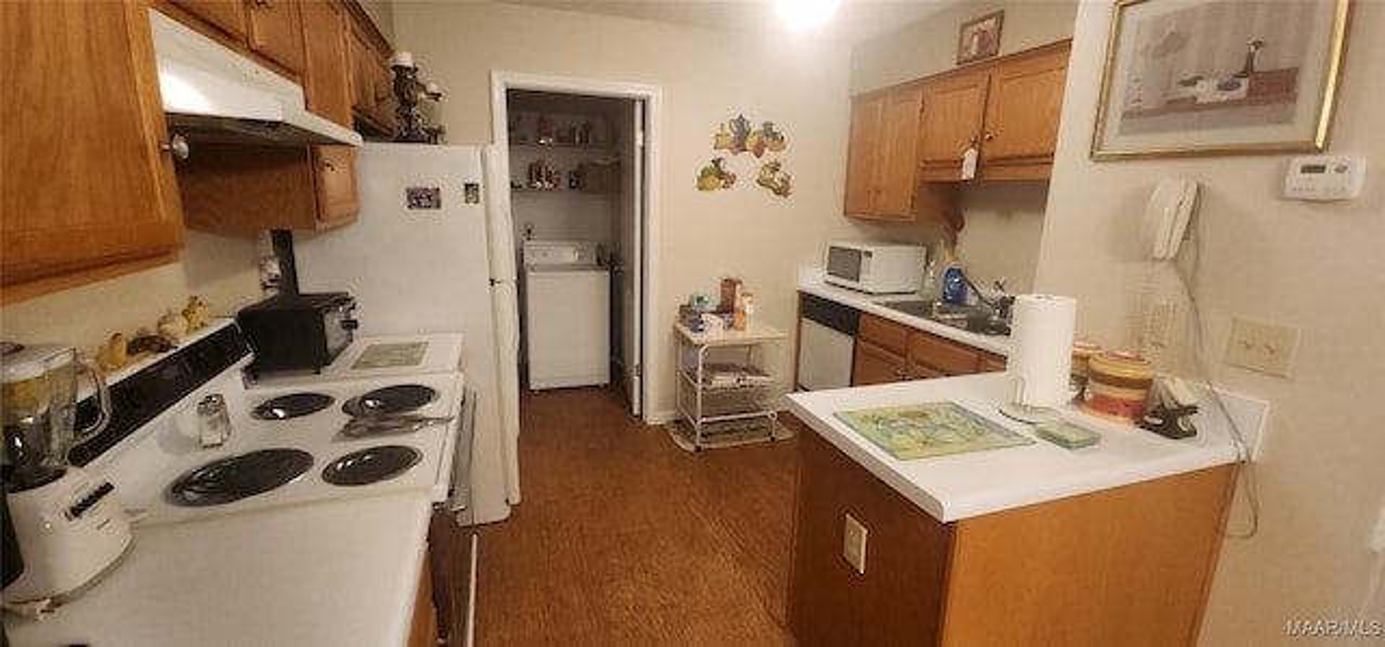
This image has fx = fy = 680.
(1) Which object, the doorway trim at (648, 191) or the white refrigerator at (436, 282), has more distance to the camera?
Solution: The doorway trim.
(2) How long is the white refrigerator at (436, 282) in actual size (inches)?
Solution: 66 in.
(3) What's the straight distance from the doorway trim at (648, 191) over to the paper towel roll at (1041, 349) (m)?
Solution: 2.84 m.
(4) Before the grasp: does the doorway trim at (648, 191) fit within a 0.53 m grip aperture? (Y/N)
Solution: N.
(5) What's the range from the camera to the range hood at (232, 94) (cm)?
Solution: 139 cm.
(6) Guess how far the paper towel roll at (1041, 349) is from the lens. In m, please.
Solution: 1.90 m.
